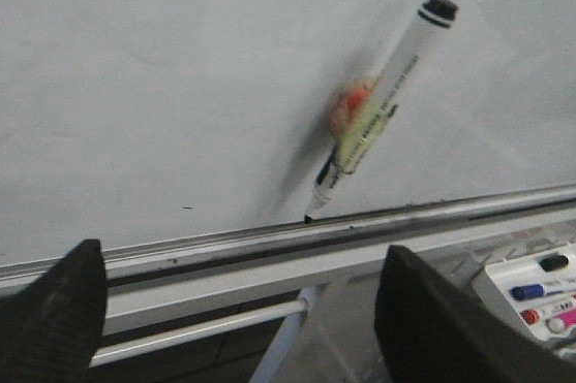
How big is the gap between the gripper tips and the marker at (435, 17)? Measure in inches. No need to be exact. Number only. 6
